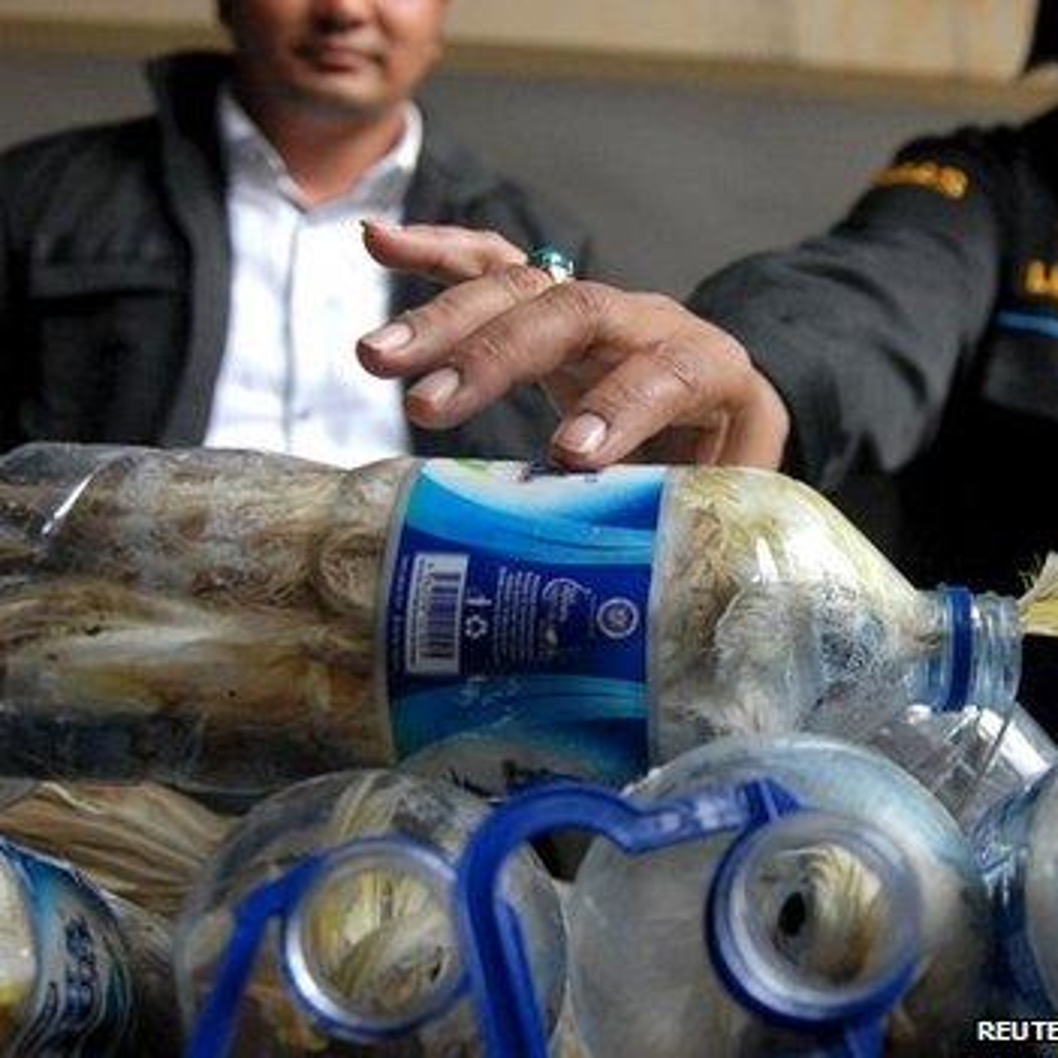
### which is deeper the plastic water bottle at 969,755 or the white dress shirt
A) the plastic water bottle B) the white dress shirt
B) the white dress shirt

